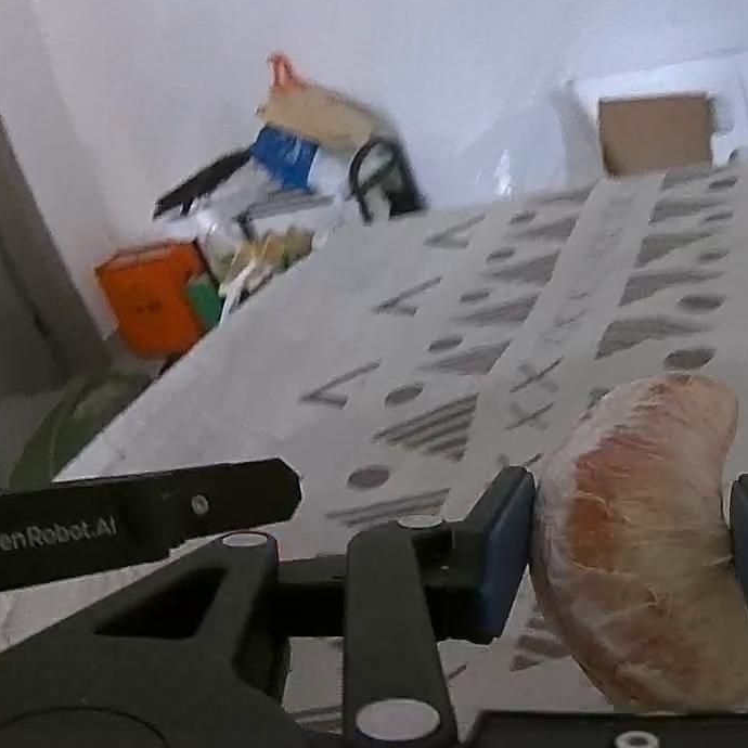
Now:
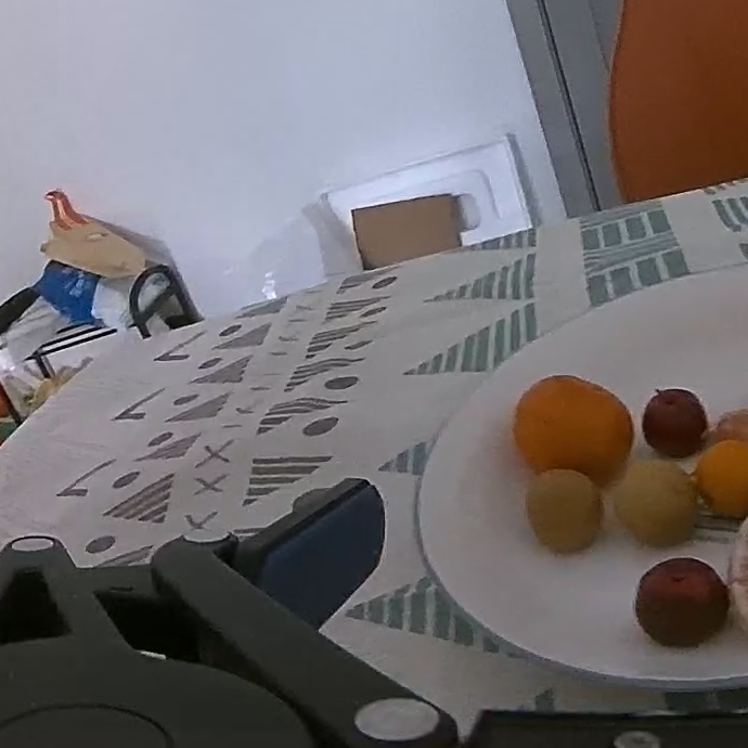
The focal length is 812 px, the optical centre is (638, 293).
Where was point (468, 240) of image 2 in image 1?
[721, 145]
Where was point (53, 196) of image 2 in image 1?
[275, 60]
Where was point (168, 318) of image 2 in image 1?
[389, 192]
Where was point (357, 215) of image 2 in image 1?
[604, 106]
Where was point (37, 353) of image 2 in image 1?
[242, 216]
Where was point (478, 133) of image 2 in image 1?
[740, 35]
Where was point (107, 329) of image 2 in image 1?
[322, 197]
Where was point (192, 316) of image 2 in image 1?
[412, 193]
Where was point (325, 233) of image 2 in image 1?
[569, 121]
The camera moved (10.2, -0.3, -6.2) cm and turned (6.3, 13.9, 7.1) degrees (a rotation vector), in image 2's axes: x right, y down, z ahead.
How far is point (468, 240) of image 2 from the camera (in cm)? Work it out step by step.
In image 1: (721, 145)
Lens distortion: small
With the camera's turn undone = (721, 145) rotated by (-6.3, -13.9, -7.1) degrees = (510, 238)
Shift in x = 510 - 468 = 42 px
Pixels from centre = 510 - 638 = -128 px
Depth = (focal length * move right - pixels from centre * move ahead) / shift = (812 * 10.2 - (-128) * (-6.2)) / 42 = (8282.4 - 793.6) / 42 = 7488.8 / 42 = 178.3 cm
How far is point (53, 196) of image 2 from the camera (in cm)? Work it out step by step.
In image 1: (275, 60)
Lens distortion: too large to triangulate
Depth ~ 166.5 cm
